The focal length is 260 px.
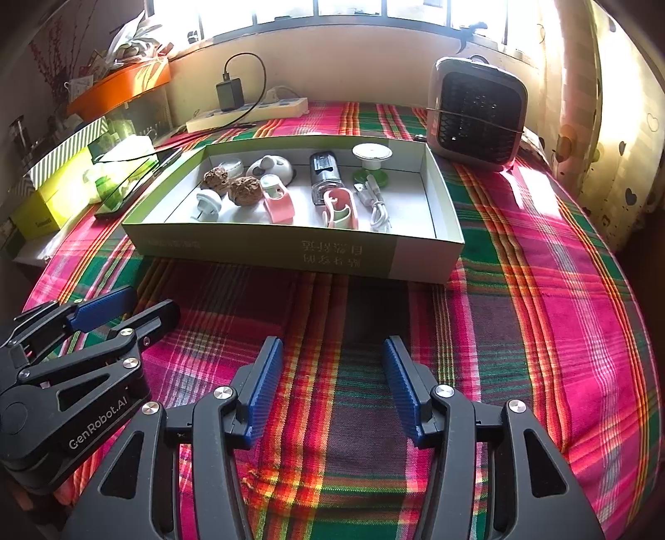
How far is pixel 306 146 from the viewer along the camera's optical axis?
23.1cm

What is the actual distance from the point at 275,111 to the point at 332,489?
19.70 inches

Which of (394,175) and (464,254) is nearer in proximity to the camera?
(464,254)

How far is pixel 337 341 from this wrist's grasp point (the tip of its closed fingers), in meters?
0.005

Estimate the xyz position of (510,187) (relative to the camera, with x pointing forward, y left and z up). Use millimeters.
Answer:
(234, -213, 108)

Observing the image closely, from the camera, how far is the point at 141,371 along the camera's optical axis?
7.5cm

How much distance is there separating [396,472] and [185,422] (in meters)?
0.089

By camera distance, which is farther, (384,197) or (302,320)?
(384,197)

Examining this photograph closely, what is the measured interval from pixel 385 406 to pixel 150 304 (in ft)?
0.541

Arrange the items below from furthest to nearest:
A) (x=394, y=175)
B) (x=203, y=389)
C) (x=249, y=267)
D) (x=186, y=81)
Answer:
(x=186, y=81) > (x=394, y=175) > (x=249, y=267) > (x=203, y=389)

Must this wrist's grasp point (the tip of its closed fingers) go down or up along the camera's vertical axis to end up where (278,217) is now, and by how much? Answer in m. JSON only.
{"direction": "up", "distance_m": 0.082}

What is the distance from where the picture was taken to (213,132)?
387mm

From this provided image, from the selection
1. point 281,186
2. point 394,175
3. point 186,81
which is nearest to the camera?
point 281,186

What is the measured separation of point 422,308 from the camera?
0.141 m

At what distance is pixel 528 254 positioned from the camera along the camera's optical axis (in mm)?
165

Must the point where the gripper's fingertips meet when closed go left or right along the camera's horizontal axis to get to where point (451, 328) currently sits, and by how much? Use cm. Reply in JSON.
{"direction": "right", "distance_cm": 6.7}

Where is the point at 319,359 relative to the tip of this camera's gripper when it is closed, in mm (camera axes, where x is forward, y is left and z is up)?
(-4, 7, -4)

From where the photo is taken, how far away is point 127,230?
153 mm

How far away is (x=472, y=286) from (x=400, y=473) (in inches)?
4.69

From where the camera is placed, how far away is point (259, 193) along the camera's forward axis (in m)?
0.200

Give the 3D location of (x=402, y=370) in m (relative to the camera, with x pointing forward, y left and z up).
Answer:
(0.089, -0.027, -0.034)

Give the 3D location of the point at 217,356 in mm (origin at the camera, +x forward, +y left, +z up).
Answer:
(126, 62, -42)

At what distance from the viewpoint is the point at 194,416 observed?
0.062 m

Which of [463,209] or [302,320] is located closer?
[302,320]

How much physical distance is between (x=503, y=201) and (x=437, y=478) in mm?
263

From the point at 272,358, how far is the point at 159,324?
72 millimetres

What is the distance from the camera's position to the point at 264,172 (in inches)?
8.35
